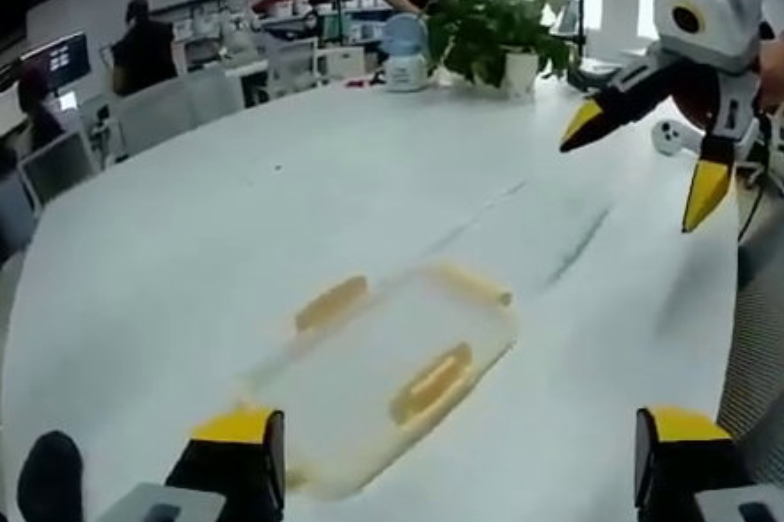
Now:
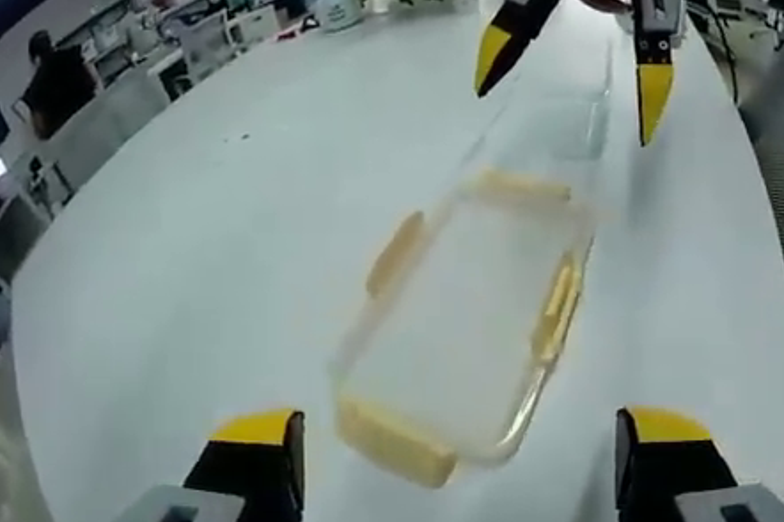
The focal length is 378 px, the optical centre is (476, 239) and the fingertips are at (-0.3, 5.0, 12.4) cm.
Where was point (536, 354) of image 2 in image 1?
[396, 421]
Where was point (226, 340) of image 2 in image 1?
[187, 329]
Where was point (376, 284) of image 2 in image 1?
[307, 322]
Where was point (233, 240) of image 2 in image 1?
[230, 252]
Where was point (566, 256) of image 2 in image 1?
[459, 349]
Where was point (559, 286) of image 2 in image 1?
[436, 373]
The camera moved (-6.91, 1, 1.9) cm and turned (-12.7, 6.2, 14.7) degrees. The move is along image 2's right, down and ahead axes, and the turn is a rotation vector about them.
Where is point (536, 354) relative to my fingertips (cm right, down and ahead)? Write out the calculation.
In image 1: (396, 421)
Lens distortion: significant, but it mostly cancels in the depth
Without the rotation = (396, 421) rotated by (12.7, -6.2, -14.7) degrees = (397, 348)
Parallax in x = 397 - 536 = -139 px
Pixels from centre = 397 - 476 = -79 px
Depth = (focal length * move right - pixels from centre * move ahead) / parallax = (378 * (-6.91) - (-79) * 1.9) / (-139) = (-2611.98 - (-150.1)) / (-139) = -2461.88 / (-139) = 17.7 cm
Right of the camera: about 3.0 cm
Down from the camera: about 5.6 cm
From the fingertips = (right, down, depth) - fingertips = (3.0, 5.6, 17.7) - (-0.3, 5.0, 12.4) = (3.3, 0.6, 5.3) cm
Would closing now pinch that exact spot? no
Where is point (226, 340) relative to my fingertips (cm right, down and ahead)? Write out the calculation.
In image 1: (187, 329)
Lens distortion: too large to triangulate
Estimated depth: about 21.4 cm
Right of the camera: about -17.4 cm
Down from the camera: about 7.0 cm
From the fingertips = (right, down, depth) - fingertips = (-17.4, 7.0, 21.4) - (-0.3, 5.0, 12.4) = (-17.1, 2.0, 9.0) cm
Would closing now pinch that exact spot? no
